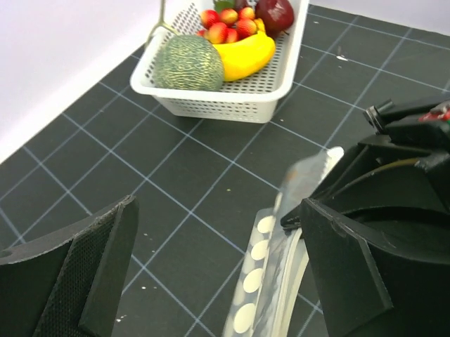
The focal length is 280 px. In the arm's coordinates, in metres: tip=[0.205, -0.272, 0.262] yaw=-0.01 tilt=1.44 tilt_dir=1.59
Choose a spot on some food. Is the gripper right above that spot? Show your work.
Food: pixel (188, 63)
Going straight down, the gripper lands at: (258, 284)
Gap right in the image ~ -0.076 m
Gap up in the image ~ 0.296 m
Image right, in the arm's axes = (cos(yaw), sin(yaw)) = (cos(-0.01), sin(-0.01)) = (1.000, -0.010)
Image up, in the arm's axes = (-sin(yaw), cos(yaw)) = (0.010, 1.000)
Move = gap right * image right + gap up * image up = -0.076 * (1.000, -0.010) + 0.296 * (0.010, 1.000) = (-0.073, 0.297) m
Goal = tip + move = (0.205, -0.272) + (-0.073, 0.297) = (0.132, 0.025) m
Length of the move = sqrt((-0.073)**2 + 0.297**2) = 0.306 m
Lined up (within 0.02 m)? 0.306 >= 0.02, so no
